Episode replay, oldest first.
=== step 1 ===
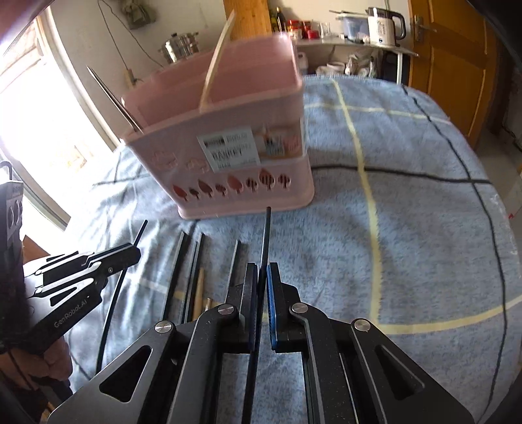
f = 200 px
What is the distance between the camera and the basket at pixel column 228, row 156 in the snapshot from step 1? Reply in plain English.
Approximately 143 mm.
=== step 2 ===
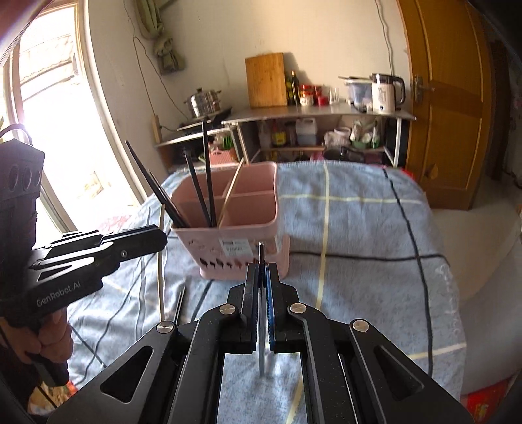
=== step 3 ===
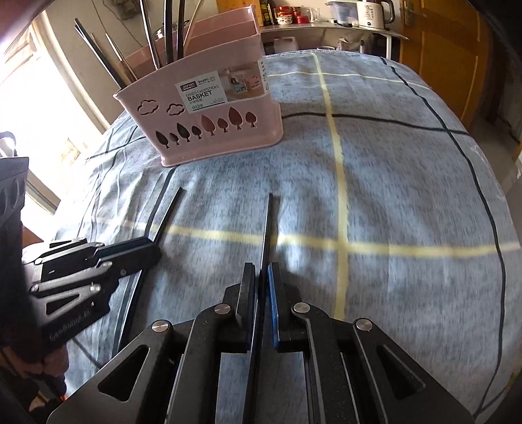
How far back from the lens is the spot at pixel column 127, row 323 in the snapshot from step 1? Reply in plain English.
It's 151 mm away.
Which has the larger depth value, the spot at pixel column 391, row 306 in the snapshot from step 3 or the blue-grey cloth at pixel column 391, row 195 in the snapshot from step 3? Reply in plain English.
The blue-grey cloth at pixel column 391, row 195 in the snapshot from step 3, I'd say.
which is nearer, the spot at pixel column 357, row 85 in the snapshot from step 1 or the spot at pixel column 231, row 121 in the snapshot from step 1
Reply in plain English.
The spot at pixel column 231, row 121 in the snapshot from step 1 is closest.
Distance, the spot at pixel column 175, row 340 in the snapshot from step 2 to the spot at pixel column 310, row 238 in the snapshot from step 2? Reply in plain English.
I get 296 mm.
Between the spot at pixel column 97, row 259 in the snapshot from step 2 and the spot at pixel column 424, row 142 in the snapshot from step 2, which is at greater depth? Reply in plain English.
The spot at pixel column 424, row 142 in the snapshot from step 2, it's more distant.
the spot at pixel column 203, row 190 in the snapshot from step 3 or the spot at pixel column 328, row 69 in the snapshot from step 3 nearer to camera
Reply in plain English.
Looks like the spot at pixel column 203, row 190 in the snapshot from step 3.
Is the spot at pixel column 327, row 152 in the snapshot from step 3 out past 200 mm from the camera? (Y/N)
N
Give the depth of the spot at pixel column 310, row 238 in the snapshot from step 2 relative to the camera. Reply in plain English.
The depth is 333 mm.
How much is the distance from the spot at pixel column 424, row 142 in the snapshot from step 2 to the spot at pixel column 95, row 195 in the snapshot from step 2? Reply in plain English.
About 4881 mm apart.
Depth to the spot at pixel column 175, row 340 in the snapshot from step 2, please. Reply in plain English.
It's 62 mm away.
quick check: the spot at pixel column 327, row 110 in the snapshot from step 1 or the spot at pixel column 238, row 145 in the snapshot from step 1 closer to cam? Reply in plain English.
Looks like the spot at pixel column 238, row 145 in the snapshot from step 1.
